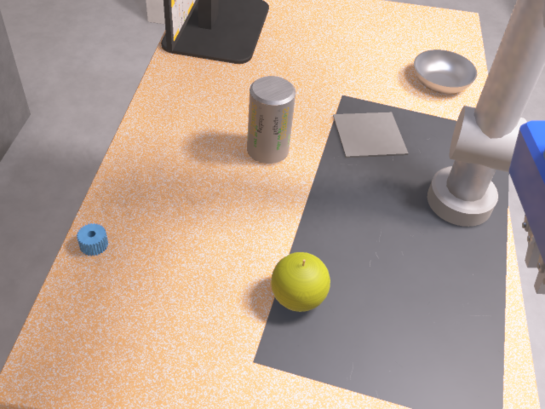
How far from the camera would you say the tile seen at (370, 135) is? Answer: 100.0 centimetres
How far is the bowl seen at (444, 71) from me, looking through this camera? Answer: 113.0 centimetres
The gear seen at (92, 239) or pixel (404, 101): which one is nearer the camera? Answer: The gear seen at (92, 239)
